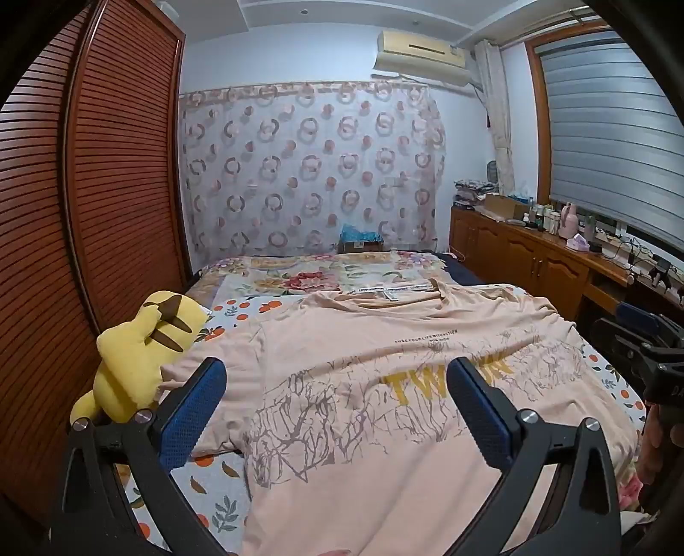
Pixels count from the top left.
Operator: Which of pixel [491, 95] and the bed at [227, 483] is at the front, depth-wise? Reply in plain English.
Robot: Of pixel [491, 95] and the bed at [227, 483], the one in front from the camera's view is the bed at [227, 483].
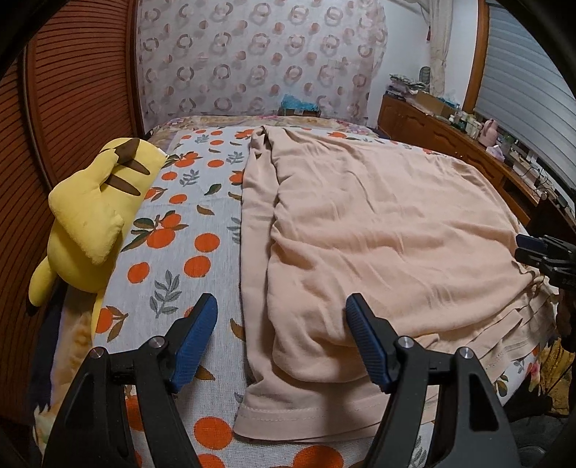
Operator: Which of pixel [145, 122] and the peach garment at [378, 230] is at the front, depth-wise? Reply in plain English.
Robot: Of pixel [145, 122] and the peach garment at [378, 230], the one in front from the camera's view is the peach garment at [378, 230].
